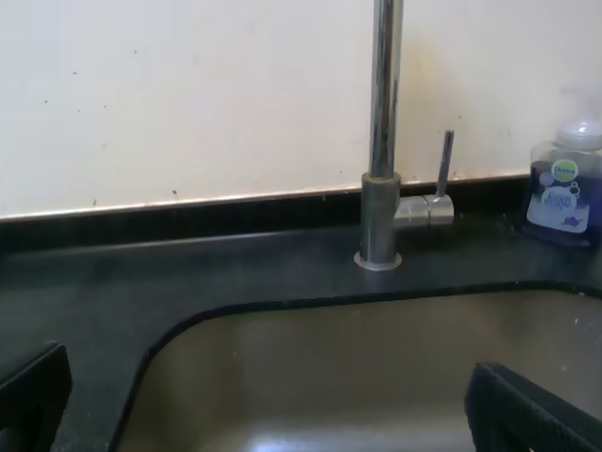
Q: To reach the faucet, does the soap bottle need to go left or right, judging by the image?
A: Left
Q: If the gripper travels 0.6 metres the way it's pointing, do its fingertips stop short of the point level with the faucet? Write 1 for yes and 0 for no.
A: 0
